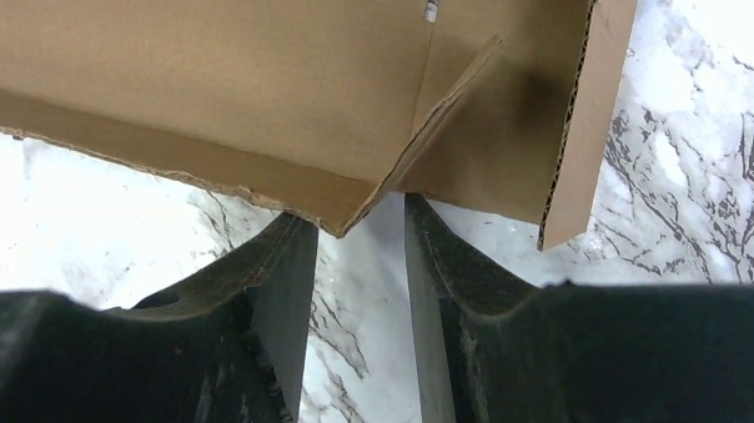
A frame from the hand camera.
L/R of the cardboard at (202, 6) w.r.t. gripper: left
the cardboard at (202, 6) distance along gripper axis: 7.8 centimetres
